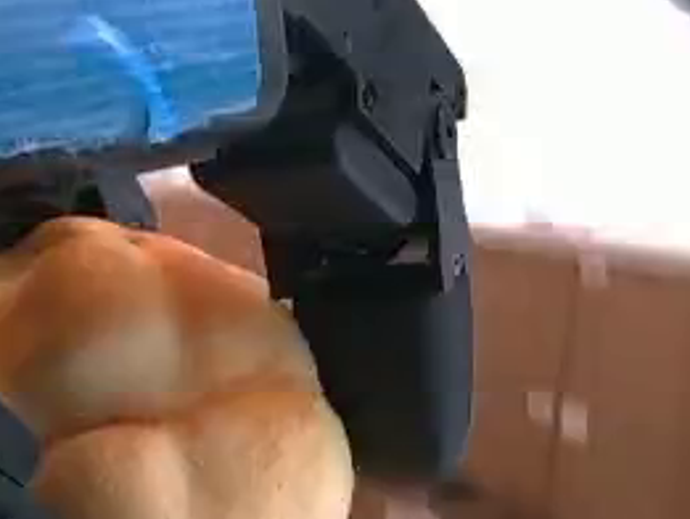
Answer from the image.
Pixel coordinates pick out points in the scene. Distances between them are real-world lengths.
How long would a straight line from point [485, 78] to point [619, 499] be?
Answer: ~95 centimetres.
Could you check which is nearer to the camera, point [619, 499] or point [485, 78]?
Answer: Point [619, 499].
Can you tell how far point [633, 282] is from the camera?
Answer: ~176 centimetres.
Work out how far point [627, 99] is from the camera's viewpoint.
Answer: ~204 centimetres.
